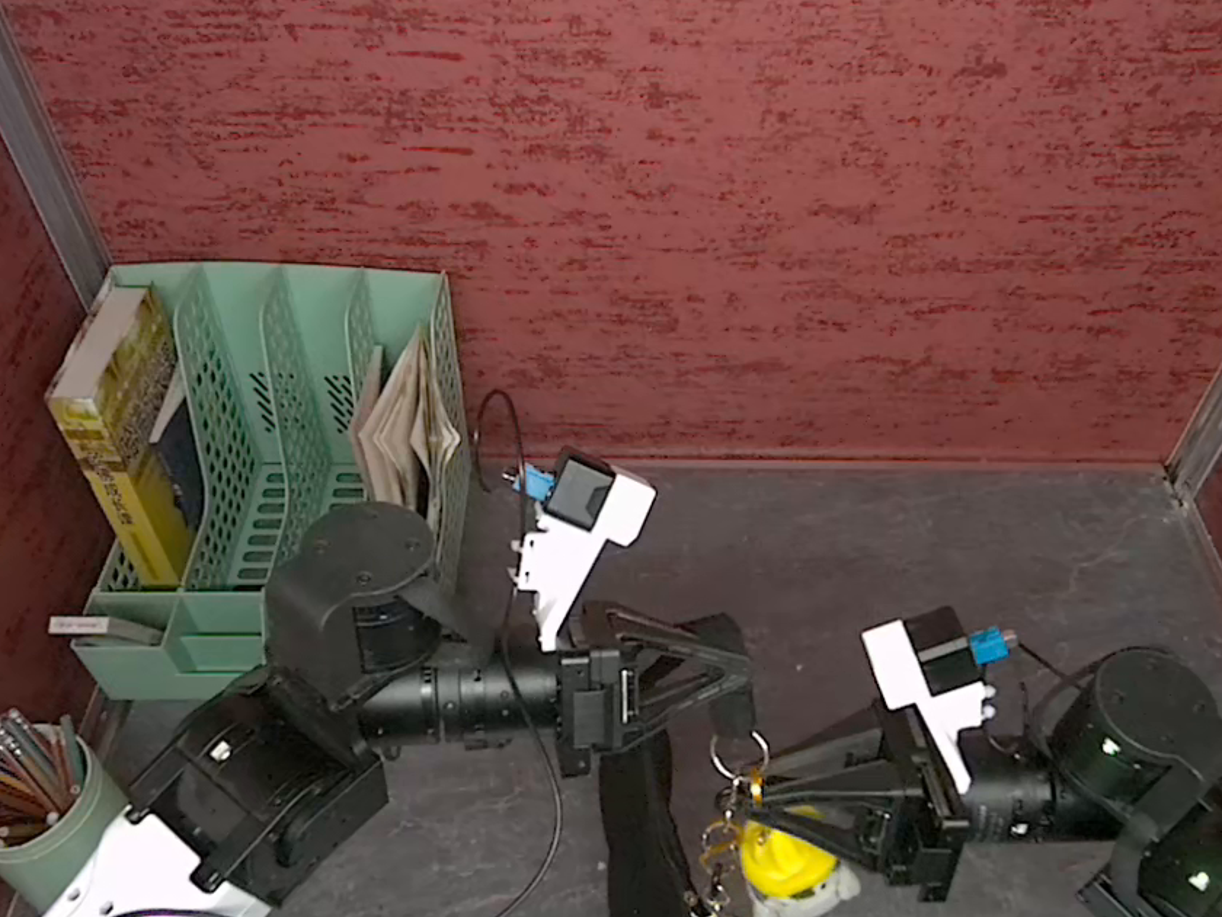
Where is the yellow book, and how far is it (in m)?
(104, 401), 0.922 m
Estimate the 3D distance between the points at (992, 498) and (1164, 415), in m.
0.22
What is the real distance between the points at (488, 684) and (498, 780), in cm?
51.1
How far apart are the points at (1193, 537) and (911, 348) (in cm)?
42.0
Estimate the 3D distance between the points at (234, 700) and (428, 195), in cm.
66.4
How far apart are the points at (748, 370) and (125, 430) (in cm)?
63.0
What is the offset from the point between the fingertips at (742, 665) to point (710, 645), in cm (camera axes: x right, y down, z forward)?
-1.7, -1.1, -1.1
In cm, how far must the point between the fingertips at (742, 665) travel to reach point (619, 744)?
7.7
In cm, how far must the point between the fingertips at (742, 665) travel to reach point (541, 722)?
10.9
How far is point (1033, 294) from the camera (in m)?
1.09
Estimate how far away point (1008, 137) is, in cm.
95.1
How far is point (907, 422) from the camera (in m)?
1.23
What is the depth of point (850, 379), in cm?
117.7
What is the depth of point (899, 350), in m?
1.15
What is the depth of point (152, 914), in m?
0.42
